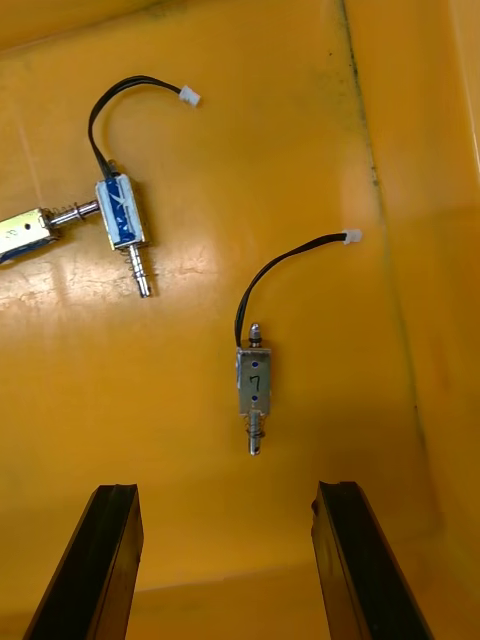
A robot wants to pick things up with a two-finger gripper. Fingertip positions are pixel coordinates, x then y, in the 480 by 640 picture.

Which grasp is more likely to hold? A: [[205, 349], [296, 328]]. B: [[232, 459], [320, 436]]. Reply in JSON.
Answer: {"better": "A", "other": "off_balance"}

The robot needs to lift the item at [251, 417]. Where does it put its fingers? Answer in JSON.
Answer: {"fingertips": [[212, 302], [303, 344]]}

